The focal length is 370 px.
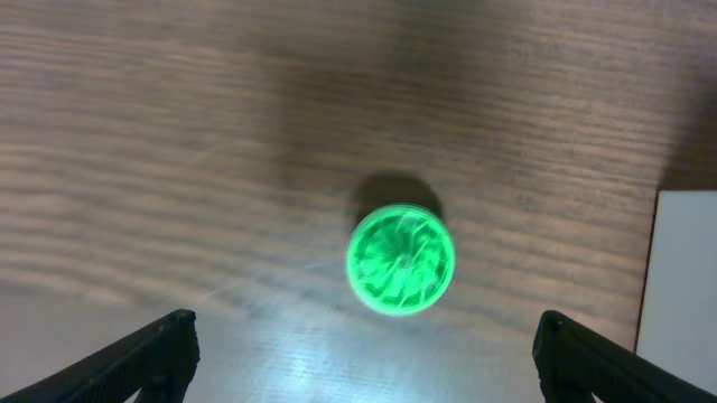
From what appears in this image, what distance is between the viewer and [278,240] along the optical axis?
19.4 cm

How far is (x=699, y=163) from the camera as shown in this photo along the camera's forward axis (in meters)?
0.195

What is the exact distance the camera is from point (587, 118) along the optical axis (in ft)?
0.638

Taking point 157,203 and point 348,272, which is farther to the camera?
point 157,203

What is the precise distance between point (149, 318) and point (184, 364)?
0.415 feet

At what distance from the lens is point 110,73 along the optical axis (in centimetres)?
19.2

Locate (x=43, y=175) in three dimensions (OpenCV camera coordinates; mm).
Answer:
(-171, -15, 193)

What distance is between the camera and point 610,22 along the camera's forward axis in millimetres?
194

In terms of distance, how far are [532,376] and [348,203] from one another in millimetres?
138

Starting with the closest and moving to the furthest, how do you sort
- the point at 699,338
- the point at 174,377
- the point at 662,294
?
the point at 174,377, the point at 699,338, the point at 662,294

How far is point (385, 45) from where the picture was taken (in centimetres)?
19.3

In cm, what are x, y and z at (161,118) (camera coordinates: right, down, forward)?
(-10.6, -4.5, 19.3)

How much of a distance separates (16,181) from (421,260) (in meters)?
0.217

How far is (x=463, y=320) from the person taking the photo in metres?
0.196

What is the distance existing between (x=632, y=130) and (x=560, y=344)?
164 millimetres

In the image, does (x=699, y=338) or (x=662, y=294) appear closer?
(x=699, y=338)

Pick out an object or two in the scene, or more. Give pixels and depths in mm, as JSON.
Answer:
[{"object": "green toy", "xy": [400, 260], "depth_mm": 171}]

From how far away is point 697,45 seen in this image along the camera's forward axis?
0.194 metres
